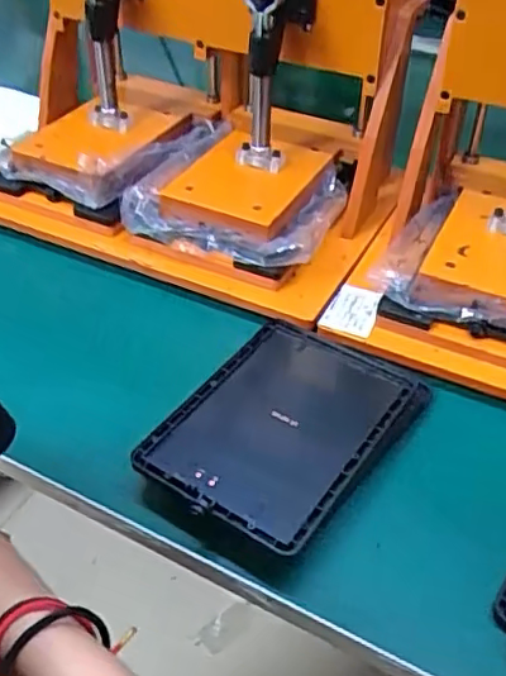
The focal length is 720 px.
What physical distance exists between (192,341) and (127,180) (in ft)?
0.495

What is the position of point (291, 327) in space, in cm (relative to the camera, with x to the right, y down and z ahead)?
(2.9, -0.8, 53.6)

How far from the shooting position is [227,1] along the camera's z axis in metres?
0.564

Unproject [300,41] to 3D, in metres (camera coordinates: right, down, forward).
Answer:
(0.041, -0.255, 0.615)

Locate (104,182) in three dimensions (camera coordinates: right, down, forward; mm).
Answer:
(-128, -134, 619)

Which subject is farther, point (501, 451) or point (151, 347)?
point (151, 347)

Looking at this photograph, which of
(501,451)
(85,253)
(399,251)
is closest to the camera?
(501,451)

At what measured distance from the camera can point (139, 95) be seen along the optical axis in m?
0.743

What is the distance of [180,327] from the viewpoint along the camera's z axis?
0.605m

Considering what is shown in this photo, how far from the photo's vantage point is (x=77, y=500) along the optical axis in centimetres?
46.1

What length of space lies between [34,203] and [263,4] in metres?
0.264

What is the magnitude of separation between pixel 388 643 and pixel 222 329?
281 mm

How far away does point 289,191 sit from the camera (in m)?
0.597

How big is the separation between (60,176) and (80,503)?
306mm

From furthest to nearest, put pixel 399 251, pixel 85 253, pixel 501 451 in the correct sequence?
pixel 85 253
pixel 399 251
pixel 501 451

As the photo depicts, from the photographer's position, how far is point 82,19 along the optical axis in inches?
26.14

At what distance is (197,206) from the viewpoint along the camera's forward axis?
588 mm

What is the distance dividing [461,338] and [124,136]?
0.370 metres

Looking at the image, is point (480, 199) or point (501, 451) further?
point (480, 199)

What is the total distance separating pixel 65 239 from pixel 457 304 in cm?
34.1

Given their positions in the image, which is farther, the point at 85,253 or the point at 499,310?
the point at 85,253

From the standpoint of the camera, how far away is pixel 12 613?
31.5 centimetres

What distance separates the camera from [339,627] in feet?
1.286
